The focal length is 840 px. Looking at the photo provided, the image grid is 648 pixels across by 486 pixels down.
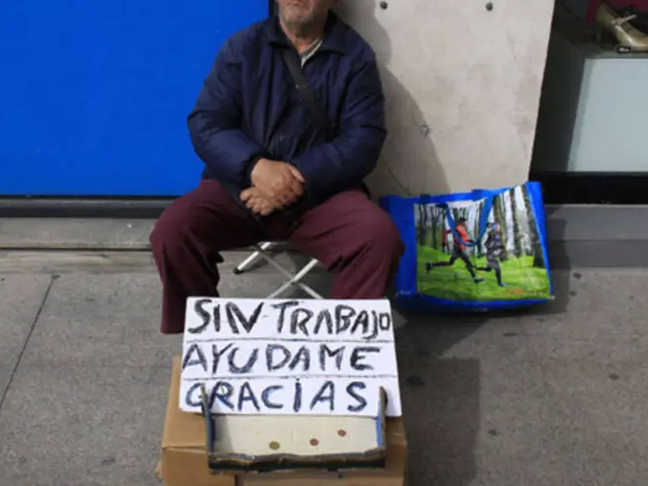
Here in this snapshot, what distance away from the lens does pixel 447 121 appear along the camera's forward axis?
3588 mm

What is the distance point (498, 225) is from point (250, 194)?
47.4 inches

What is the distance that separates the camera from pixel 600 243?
391 centimetres

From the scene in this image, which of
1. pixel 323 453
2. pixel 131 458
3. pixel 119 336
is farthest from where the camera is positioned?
pixel 119 336

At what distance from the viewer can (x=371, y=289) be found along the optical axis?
2854mm

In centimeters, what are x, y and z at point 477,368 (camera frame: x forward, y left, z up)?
(324, -59, -48)

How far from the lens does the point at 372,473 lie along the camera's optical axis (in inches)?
89.4

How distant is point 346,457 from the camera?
2.20 m

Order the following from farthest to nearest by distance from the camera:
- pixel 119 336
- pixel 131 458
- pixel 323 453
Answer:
1. pixel 119 336
2. pixel 131 458
3. pixel 323 453

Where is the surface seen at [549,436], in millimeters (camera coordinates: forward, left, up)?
(2899, -776, -668)

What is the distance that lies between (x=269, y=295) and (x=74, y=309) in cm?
82

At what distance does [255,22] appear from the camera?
10.8 ft

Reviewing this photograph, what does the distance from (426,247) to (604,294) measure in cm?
86

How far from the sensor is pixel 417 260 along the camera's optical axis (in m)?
3.52

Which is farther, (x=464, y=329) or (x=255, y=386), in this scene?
(x=464, y=329)

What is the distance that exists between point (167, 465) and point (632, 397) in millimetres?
1784

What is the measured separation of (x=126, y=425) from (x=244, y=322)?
0.74m

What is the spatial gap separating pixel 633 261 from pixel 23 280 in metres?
2.78

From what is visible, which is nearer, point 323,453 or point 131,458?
point 323,453

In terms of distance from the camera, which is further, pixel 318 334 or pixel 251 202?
pixel 251 202

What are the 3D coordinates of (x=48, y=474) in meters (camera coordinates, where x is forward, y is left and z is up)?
(2.66, 0.88, -0.74)

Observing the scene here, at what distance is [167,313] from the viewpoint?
2908 millimetres

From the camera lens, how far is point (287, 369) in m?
2.38
